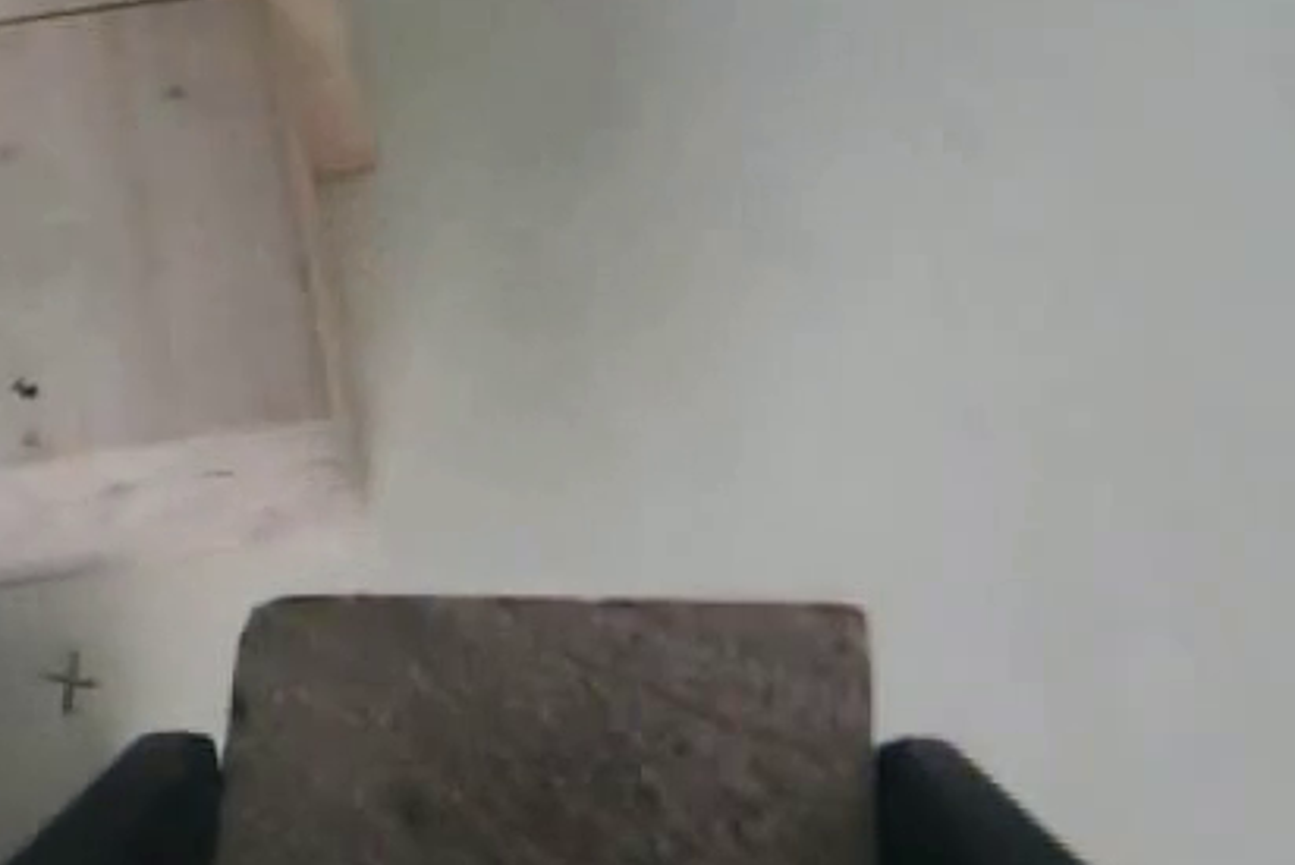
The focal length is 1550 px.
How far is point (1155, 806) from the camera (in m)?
0.236
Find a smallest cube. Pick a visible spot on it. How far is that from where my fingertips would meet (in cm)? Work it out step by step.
Where the fingertips would meet: at (529, 831), depth ≈ 12.0 cm
Smallest cube: at (83, 290), depth ≈ 19.1 cm
Forward = object depth − fingertip depth = 19.1 − 12.0 = 7.1 cm
Right of the fingertips ≈ -5.5 cm
Down from the fingertips ≈ -4.8 cm
Distance = √(forward² + right² + down²) = √(7.1² + (-5.5)² + (-4.8)²) = 10.2 cm
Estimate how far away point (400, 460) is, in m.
0.248
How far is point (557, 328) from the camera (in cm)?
25.5
